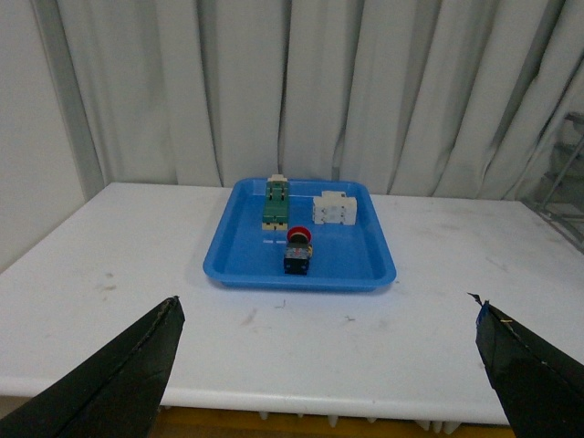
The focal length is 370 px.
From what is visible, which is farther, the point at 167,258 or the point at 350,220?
the point at 350,220

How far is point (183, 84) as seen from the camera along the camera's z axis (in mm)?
626

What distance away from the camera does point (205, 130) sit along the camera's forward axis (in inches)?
26.55

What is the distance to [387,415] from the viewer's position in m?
0.35

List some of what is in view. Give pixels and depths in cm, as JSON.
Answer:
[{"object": "tray", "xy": [238, 265], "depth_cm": 53.6}, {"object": "button", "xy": [297, 251], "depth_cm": 51.2}]

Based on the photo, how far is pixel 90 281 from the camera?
0.50 m

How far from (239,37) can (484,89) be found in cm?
41.3

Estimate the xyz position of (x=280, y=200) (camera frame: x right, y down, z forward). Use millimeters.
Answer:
(-20, -43, 645)

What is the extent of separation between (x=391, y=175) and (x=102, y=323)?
555 mm

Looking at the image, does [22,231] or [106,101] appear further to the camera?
[106,101]

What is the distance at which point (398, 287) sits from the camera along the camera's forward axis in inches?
19.82

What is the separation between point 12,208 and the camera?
529 mm

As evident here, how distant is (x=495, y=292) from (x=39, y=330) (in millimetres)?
585

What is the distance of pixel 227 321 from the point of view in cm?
44.1

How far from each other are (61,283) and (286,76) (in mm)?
465

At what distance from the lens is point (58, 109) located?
60.5 cm

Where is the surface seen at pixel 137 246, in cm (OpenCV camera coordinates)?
(-24.4, 3.5, 57.2)
